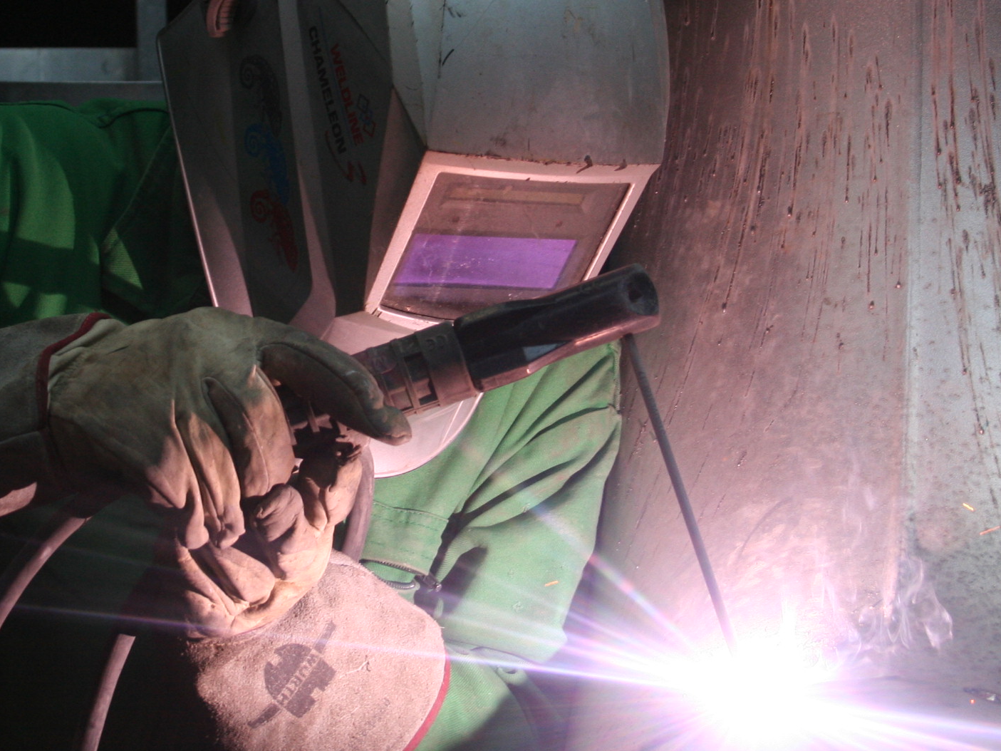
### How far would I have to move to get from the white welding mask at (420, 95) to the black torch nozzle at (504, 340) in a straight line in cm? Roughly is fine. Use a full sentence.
The black torch nozzle at (504, 340) lies at a distance from the white welding mask at (420, 95) of about 13 centimetres.

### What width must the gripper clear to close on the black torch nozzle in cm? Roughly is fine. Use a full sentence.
The width across the black torch nozzle works out to 3 centimetres.

